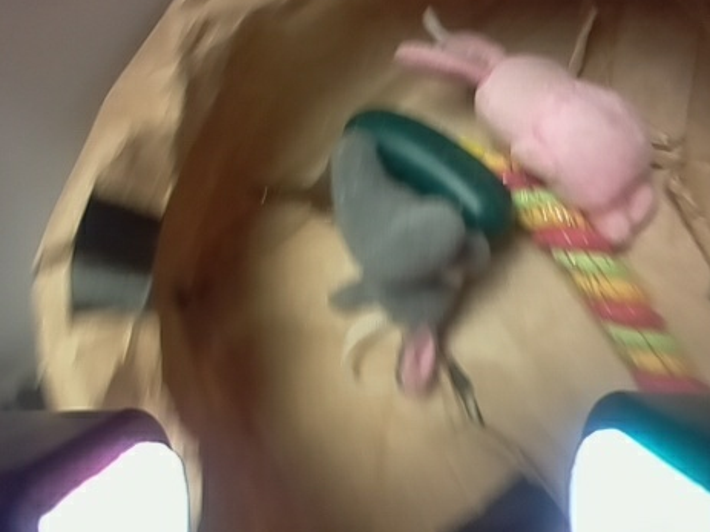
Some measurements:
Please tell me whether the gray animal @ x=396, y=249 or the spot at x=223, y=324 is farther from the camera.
the spot at x=223, y=324
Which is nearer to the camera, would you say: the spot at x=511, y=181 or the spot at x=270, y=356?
the spot at x=511, y=181
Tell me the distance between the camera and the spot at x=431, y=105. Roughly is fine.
177 mm
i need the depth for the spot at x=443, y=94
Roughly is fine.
177 mm
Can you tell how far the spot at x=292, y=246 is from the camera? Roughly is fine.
193 mm
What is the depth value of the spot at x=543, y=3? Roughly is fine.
170 mm
